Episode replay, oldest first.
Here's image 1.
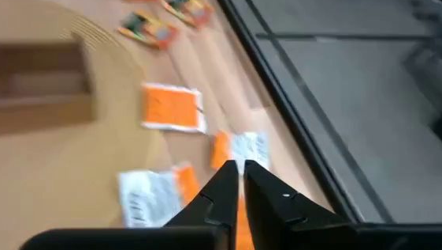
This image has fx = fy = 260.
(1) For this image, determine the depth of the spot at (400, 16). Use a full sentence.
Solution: In camera coordinates, the spot at (400, 16) has a depth of 3.129 m.
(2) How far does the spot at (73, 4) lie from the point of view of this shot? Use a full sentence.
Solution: The distance from the camera to the spot at (73, 4) is 0.381 m.
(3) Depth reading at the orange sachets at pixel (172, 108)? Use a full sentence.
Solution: The depth of the orange sachets at pixel (172, 108) is 0.342 m.
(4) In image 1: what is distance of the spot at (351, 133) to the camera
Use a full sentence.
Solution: The range from the camera to the spot at (351, 133) is 1.761 m.
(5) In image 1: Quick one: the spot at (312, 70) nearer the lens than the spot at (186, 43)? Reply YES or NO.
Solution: NO
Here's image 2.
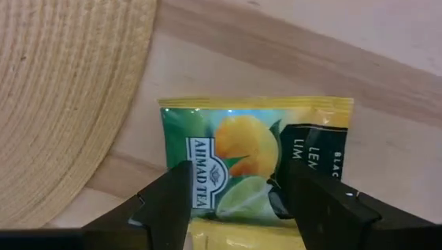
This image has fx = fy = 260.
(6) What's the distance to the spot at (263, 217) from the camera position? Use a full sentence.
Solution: In this image, the depth of the spot at (263, 217) is roughly 0.116 m.
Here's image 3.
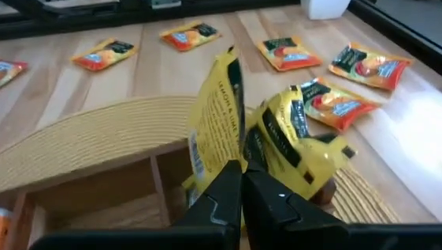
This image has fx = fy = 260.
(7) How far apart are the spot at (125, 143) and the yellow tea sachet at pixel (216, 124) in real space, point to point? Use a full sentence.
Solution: A string stretched from the spot at (125, 143) to the yellow tea sachet at pixel (216, 124) would measure 0.154 m.
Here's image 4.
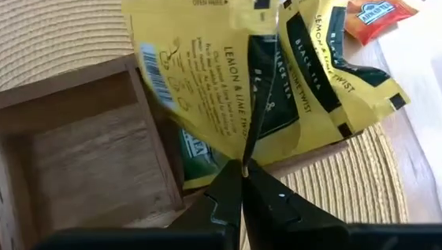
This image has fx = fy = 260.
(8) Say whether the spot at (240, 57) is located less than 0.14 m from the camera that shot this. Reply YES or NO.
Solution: YES
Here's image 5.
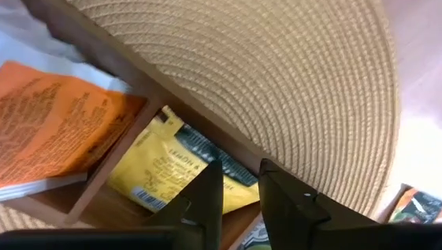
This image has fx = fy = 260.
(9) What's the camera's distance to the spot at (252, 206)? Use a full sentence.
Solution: From the viewpoint of this photo, the spot at (252, 206) is 0.166 m away.
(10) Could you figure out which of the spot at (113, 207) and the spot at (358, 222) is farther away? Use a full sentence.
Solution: Comparing the spot at (113, 207) with the spot at (358, 222), the object at greater depth is the spot at (113, 207).
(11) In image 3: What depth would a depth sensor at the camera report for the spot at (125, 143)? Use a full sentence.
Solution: From the lens, the spot at (125, 143) is about 0.241 m away.
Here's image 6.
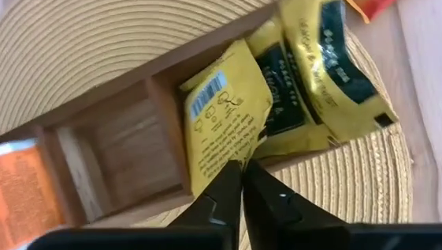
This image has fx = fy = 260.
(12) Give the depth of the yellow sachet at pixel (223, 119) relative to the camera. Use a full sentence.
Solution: The yellow sachet at pixel (223, 119) has a depth from the camera of 0.126 m.
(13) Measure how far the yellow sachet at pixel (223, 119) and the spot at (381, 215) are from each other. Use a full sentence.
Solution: The distance of the yellow sachet at pixel (223, 119) from the spot at (381, 215) is about 0.128 m.
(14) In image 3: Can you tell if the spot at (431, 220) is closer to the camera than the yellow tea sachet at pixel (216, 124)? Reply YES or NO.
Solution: NO
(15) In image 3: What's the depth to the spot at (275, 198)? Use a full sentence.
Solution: The depth of the spot at (275, 198) is 0.071 m.
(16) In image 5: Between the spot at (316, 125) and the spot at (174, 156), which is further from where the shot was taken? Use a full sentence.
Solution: Between the spot at (174, 156) and the spot at (316, 125), the more distant from the lens is the spot at (316, 125).
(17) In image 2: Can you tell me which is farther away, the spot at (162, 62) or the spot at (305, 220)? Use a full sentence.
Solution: Of the spot at (162, 62) and the spot at (305, 220), the one with the larger depth is the spot at (162, 62).
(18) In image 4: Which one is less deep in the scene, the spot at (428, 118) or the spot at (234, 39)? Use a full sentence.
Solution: In the comparison between the spot at (428, 118) and the spot at (234, 39), the closer to the camera is the spot at (234, 39).
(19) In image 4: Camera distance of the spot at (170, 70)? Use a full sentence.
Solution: The spot at (170, 70) sits 0.097 m from the camera.
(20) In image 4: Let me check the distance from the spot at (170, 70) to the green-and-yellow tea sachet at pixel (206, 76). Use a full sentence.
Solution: The 3D distance between the spot at (170, 70) and the green-and-yellow tea sachet at pixel (206, 76) comes to 0.014 m.
